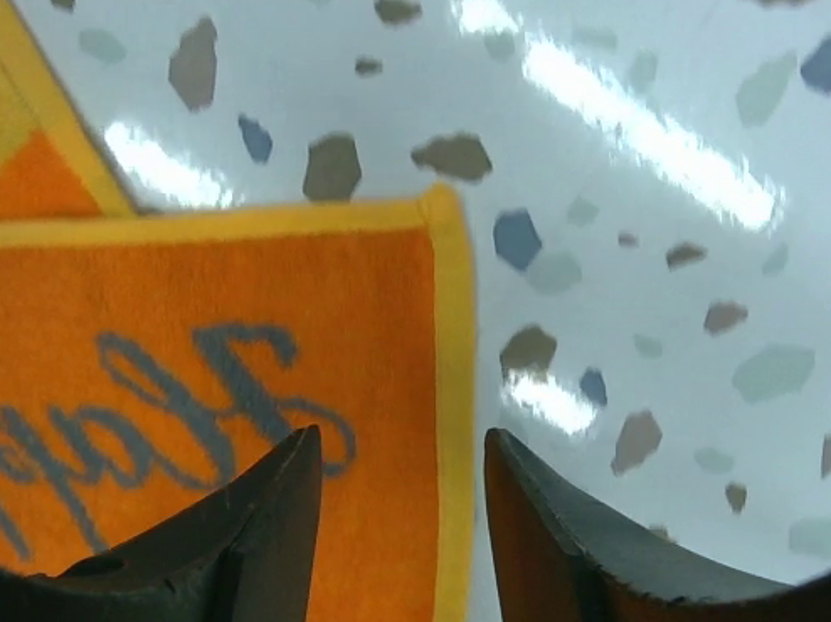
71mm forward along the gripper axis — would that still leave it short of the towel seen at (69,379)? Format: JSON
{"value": false}
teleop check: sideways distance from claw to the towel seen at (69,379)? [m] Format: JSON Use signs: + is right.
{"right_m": -0.092}
